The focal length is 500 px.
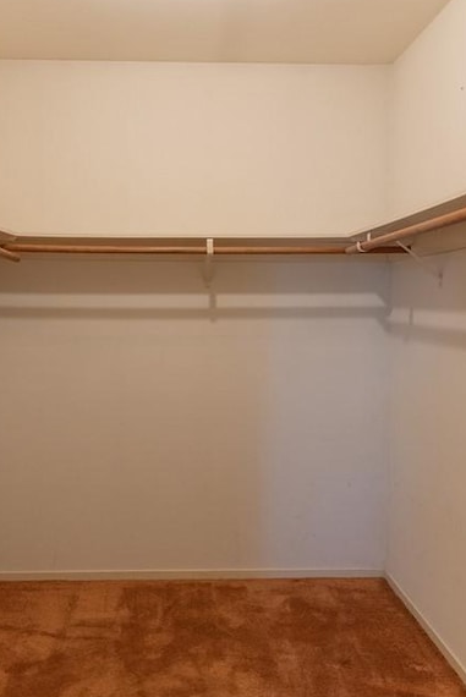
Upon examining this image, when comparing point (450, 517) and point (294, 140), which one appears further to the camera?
point (294, 140)

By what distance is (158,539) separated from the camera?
2.68 meters

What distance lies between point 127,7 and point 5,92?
0.85m

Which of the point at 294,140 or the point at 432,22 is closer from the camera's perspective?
the point at 432,22

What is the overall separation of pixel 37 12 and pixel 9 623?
8.71 feet

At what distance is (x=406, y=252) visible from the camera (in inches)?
93.4

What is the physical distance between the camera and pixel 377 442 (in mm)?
2766

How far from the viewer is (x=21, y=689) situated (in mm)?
1881

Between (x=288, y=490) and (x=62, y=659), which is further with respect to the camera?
(x=288, y=490)

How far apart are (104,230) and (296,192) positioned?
1.02 metres

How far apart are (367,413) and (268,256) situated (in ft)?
3.25

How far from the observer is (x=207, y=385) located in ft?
8.70

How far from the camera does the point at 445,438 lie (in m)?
2.20

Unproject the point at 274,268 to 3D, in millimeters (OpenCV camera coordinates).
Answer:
(208, -427, 2633)

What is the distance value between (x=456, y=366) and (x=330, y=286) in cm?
80

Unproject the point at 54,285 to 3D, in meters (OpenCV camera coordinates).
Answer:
(-0.93, -0.33, 2.52)

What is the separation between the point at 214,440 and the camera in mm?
2679

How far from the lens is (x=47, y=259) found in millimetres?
2486

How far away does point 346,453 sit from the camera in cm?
275

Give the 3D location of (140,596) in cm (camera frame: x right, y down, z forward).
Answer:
(-46, 120, 252)

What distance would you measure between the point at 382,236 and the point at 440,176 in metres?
0.37
